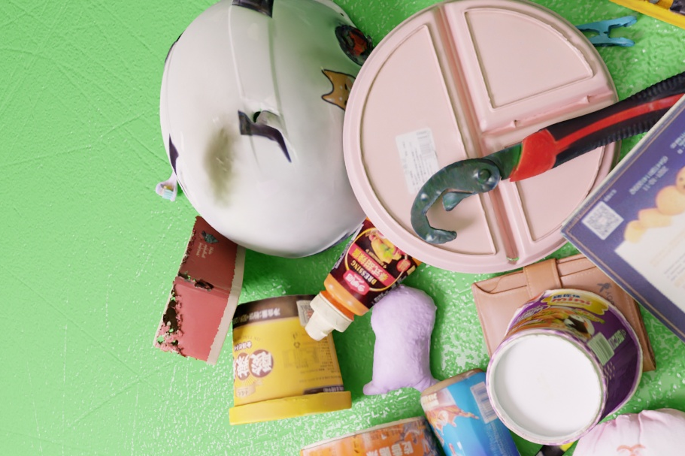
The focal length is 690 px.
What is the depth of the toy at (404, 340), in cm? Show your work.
Endpoints: (400, 285), (400, 388)
Physical span ≈ 9.8 cm
Apparent span = 388 − 285 = 103 px
Depth = focal length × physical span / apparent span = 690 × 9.8 / 103 = 65.7 cm
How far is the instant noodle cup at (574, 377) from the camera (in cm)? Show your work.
Endpoints: (561, 288), (561, 445)
Physical span ≈ 11.9 cm
Apparent span = 445 − 288 = 157 px
Depth = focal length × physical span / apparent span = 690 × 11.9 / 157 = 52.3 cm
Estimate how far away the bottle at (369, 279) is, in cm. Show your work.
Endpoints: (392, 243), (312, 338)
Physical span ≈ 11.4 cm
Apparent span = √((392 − 312)² + (338 − 243)²) = 124 px
Depth = focal length × physical span / apparent span = 690 × 11.4 / 124 = 63.4 cm
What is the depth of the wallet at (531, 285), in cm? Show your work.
Endpoints: (473, 298), (641, 315)
Physical span ≈ 14.2 cm
Apparent span = √((641 − 473)² + (315 − 298)²) = 169 px
Depth = focal length × physical span / apparent span = 690 × 14.2 / 169 = 58.0 cm
